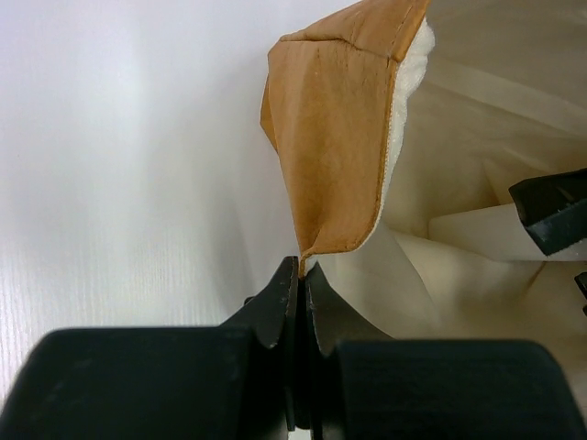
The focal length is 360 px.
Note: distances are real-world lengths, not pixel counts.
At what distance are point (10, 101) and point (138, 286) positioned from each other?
0.182 m

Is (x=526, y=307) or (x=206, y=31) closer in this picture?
(x=526, y=307)

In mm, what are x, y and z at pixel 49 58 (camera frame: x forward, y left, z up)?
(296, 208, 136)

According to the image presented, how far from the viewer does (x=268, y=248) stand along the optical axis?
0.337 metres

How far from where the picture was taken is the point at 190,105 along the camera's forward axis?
32.5 cm

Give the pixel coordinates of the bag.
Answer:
[339,137]

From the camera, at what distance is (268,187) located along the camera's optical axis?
339mm

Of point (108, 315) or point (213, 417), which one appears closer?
point (213, 417)

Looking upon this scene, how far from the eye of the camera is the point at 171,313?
0.312 meters

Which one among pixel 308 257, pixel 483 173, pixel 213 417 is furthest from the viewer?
pixel 483 173

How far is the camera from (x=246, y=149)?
1.102 ft

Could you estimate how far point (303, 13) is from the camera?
35.8 cm

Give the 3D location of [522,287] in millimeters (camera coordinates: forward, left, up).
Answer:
(277, -175, -52)

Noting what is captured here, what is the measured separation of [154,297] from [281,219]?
0.432 ft

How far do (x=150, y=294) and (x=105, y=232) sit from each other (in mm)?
66

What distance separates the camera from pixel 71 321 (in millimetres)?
292

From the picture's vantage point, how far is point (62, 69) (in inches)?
11.76

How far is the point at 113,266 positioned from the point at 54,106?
14.2 centimetres
